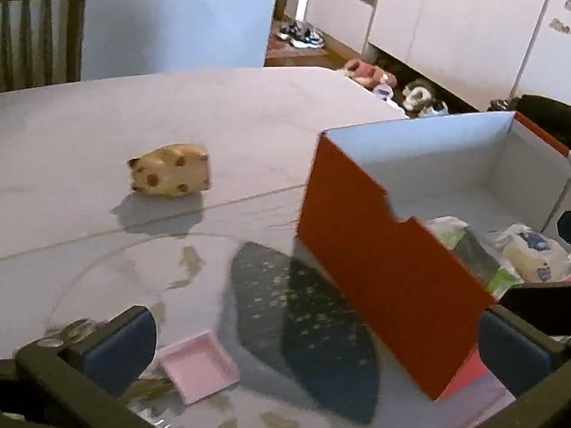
### Suppose the spotted tan toy animal at 170,174 gets flicked horizontally so it leaves the picture as soon as possible. Does it go right or left?
a: right
b: left
b

### To centre the red box at 376,274 in the shot, which way should the camera pan, left or right?
a: left
b: right
b

### If the photo were mistakenly rotated 180 degrees and then flipped left-to-right, which side of centre would the red box at 376,274 be on, left or right?
a: left
b: right
b

